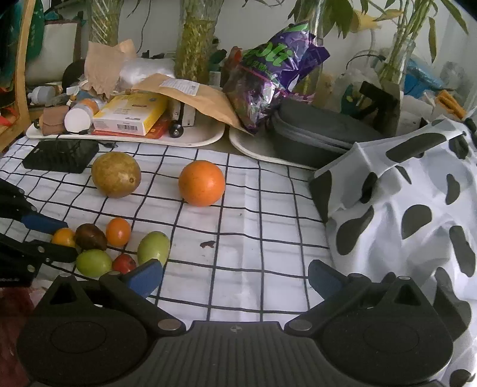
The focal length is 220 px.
[request] If a cloth were dragged sideways across the view toward the left, which would be the final one it met, the orange located at (201, 180) or the tan oval fruit located at (115, 171)?
[reply] The tan oval fruit
[request] If the tan oval fruit located at (115, 171) slid steadily leftward across the picture while the orange located at (201, 180) stayed put, would their side-to-side gap shrink at first?
[reply] No
